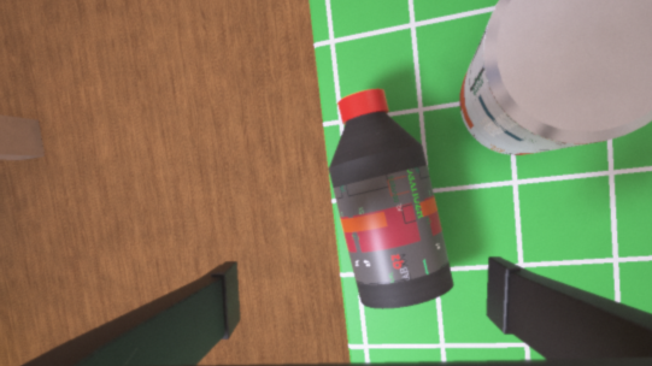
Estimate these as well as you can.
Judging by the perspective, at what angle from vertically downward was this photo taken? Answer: Approximately 15 deg.
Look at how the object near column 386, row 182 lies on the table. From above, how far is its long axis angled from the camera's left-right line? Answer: Approximately 76 deg.
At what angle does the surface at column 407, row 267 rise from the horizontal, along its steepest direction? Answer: Approximately 14 deg.
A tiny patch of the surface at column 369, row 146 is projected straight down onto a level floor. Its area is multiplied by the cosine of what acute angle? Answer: Approximately 35 deg.
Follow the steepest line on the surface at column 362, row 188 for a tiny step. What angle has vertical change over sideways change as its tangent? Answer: Approximately 15 deg.
